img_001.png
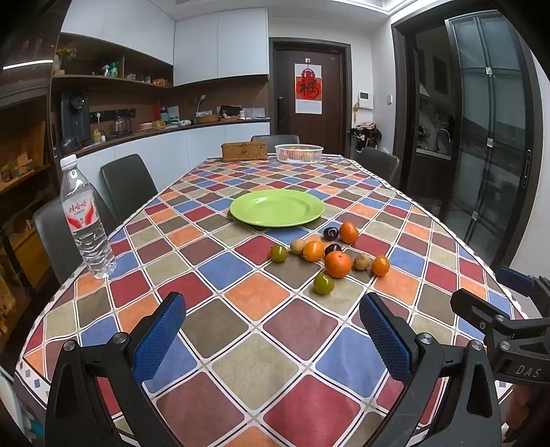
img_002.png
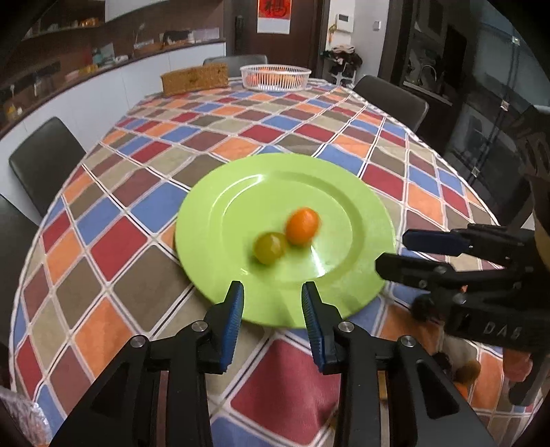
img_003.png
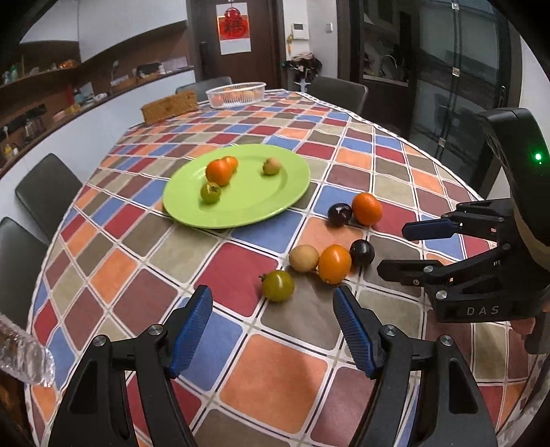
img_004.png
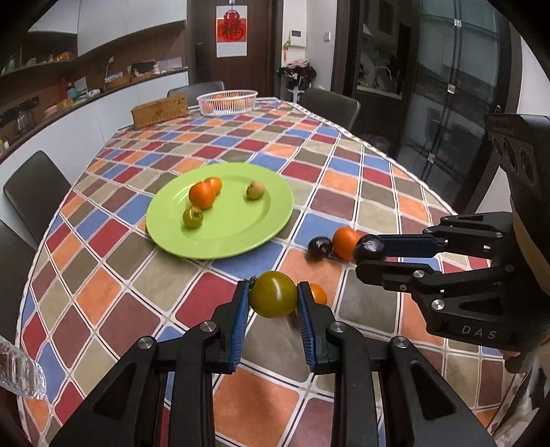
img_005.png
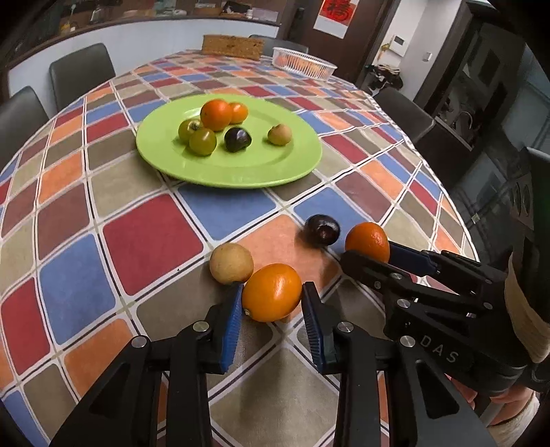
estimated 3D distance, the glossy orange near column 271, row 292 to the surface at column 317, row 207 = 0.12 m
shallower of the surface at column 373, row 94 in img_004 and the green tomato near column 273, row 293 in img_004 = the green tomato near column 273, row 293 in img_004
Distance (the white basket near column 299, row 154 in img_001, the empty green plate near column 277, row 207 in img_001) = 0.60 m
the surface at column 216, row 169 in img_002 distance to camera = 0.24 m
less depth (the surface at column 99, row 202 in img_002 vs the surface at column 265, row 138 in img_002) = the surface at column 99, row 202 in img_002
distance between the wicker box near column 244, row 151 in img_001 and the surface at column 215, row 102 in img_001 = 1.47 m
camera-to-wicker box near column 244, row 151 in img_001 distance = 1.10 m
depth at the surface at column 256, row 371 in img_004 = 0.16 m
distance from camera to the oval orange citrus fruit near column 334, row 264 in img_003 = 0.18 m
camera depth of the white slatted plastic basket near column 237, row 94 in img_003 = 0.70 m
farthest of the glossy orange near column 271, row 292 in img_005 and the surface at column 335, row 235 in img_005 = the surface at column 335, row 235 in img_005
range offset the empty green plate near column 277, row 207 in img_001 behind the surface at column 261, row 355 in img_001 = 0.33 m
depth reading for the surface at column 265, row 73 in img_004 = 1.92 m
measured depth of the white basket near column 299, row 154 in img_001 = 1.00 m
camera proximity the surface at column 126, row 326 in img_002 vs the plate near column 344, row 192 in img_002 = the surface at column 126, row 326 in img_002
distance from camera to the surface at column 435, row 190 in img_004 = 1.07 m
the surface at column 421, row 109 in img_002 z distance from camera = 0.43 m
